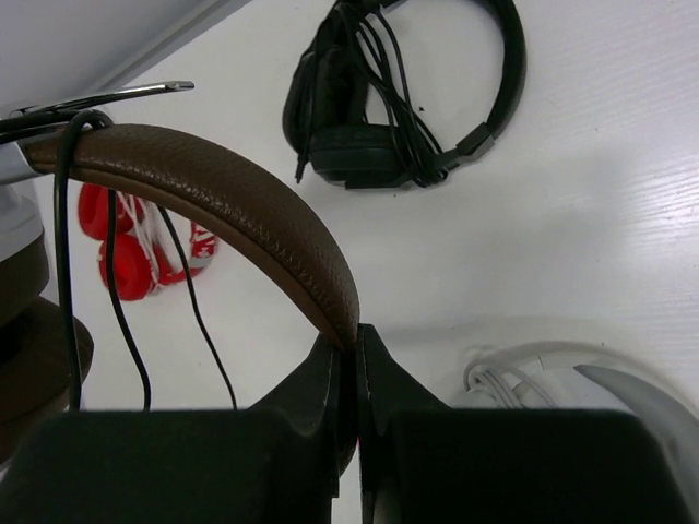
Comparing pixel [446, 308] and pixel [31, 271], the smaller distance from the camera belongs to pixel [31, 271].
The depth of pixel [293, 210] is 11 cm.
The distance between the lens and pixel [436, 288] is 37 cm.
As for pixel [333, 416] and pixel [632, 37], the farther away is pixel [632, 37].
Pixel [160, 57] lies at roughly 52 cm from the camera.
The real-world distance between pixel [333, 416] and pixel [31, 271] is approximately 12 cm.
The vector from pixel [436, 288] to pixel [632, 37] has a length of 22 cm.
